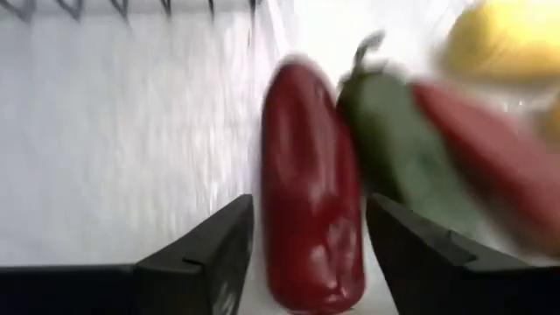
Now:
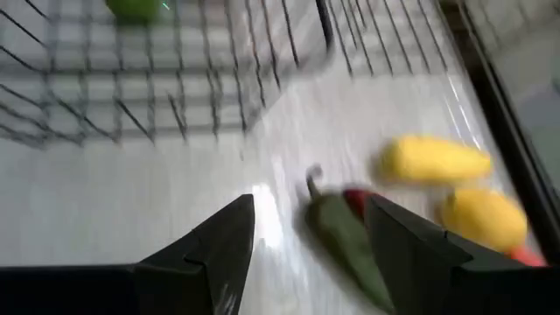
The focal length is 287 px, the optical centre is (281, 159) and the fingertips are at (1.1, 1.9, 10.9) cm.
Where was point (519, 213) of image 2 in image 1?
out of view
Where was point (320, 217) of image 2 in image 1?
[362, 98]
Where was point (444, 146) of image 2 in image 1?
[557, 17]
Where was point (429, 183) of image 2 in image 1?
[530, 81]
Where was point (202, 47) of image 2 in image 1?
out of view
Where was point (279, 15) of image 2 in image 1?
out of view
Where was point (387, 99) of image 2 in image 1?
out of view
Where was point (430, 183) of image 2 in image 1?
[532, 81]
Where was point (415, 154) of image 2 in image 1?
[510, 24]
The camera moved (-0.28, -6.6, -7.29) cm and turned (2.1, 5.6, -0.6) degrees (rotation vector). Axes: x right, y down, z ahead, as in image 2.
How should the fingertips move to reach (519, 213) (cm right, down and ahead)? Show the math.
Match in image 1: out of view, so can't triangulate
Estimated depth ≈ 23.6 cm
Right of the camera ≈ 19.9 cm
Down from the camera ≈ 4.5 cm
Offset = (right, down, depth) - fingertips = (19.9, 4.5, 23.6) - (1.1, 1.9, 10.9) = (18.8, 2.6, 12.7) cm
Between the fingers? no
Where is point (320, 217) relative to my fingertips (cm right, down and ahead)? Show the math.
Match in image 1: (362, 98)
Lens distortion: small
Without the rotation = (362, 98) rotated by (-2.1, -5.6, 0.6) degrees = (333, 111)
Disparity in y = 111 - 217 = -106 px
Pixels from centre = 111 - 159 = -48 px
Depth = (focal length · move down - pixels from centre · move ahead) / disparity = (287 · (-6.6) - (-48) · (-7.29)) / (-106) = (-1894.2 - 349.92) / (-106) = -2244.12 / (-106) = 21.2 cm
Right of the camera = (x - centre x) · depth / focal length = (320 - 281) · 21.2 / 287 = 2.9 cm
Down from the camera = (y - centre y) · depth / focal length = (217 - 159) · 21.2 / 287 = 4.3 cm
Offset = (right, down, depth) - fingertips = (2.9, 4.3, 21.2) - (1.1, 1.9, 10.9) = (1.8, 2.4, 10.3) cm
Between the fingers? no
